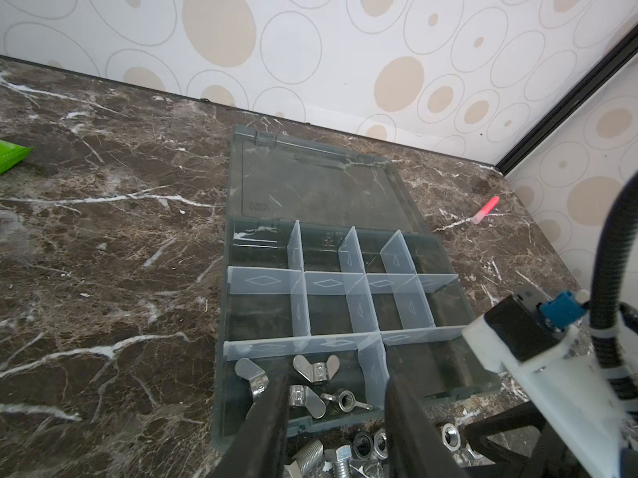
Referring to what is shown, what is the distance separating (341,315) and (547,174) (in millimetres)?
698

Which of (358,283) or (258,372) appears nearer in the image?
(258,372)

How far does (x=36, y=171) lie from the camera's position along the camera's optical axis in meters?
0.313

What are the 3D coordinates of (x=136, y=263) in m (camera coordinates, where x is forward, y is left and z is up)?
(0.292, 0.189, -0.024)

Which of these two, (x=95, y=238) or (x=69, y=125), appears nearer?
(x=95, y=238)

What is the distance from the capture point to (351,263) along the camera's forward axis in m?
0.332

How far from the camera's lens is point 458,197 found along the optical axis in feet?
1.844

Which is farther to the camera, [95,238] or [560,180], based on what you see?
[560,180]

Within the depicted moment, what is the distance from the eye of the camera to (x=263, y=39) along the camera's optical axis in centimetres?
44.4

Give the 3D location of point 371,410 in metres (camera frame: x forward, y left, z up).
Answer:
(0.255, -0.051, -0.154)

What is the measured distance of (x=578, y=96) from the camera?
0.583 m

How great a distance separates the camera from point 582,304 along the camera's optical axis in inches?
5.29

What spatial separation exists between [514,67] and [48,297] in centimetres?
81.2

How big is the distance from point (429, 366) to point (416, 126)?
1.647 ft

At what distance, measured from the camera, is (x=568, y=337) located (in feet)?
0.450

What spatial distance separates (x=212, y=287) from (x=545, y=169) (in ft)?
2.701

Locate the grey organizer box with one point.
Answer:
[226,316]

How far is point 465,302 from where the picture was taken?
335 millimetres
